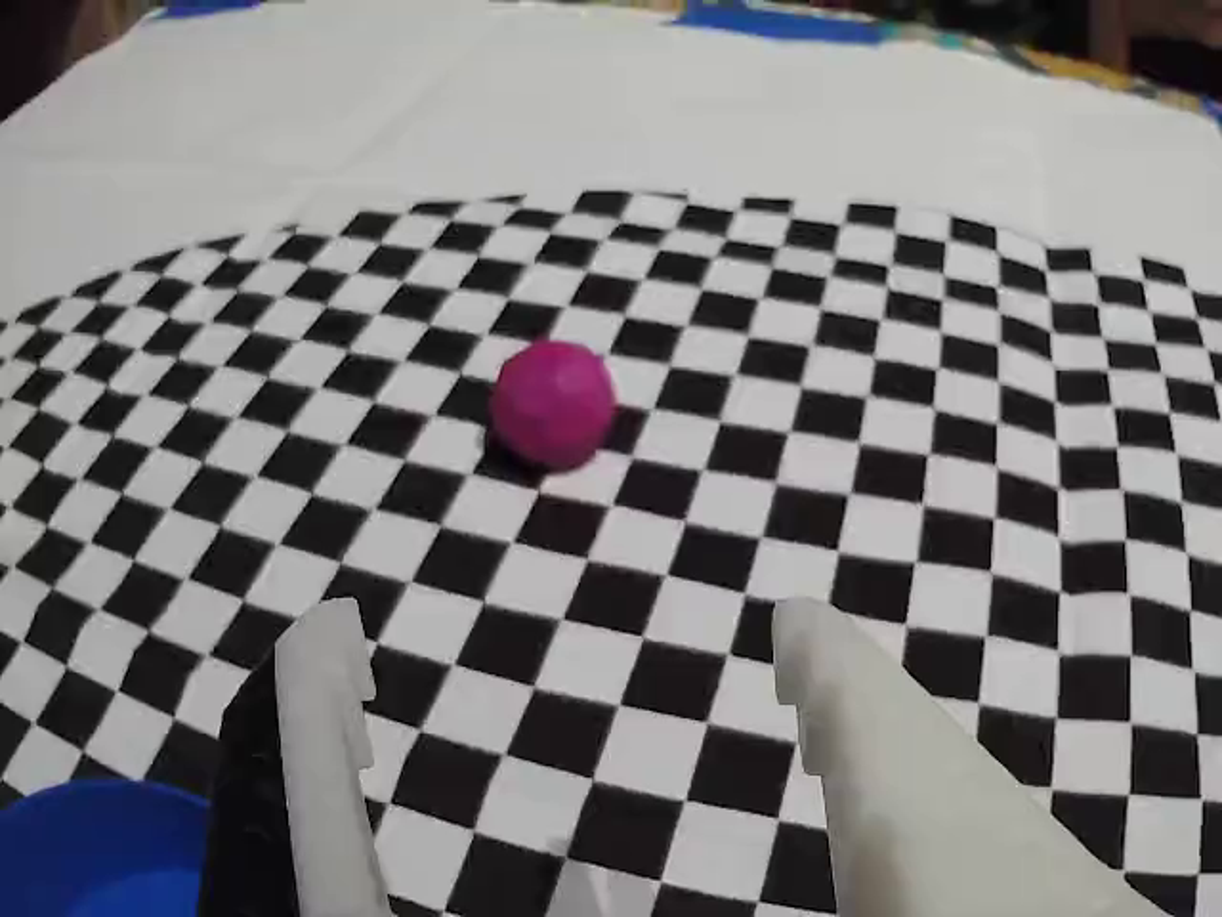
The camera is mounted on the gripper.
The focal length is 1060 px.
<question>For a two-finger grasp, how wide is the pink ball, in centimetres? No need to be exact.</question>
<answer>3cm</answer>
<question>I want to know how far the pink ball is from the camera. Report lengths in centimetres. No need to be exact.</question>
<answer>27cm</answer>
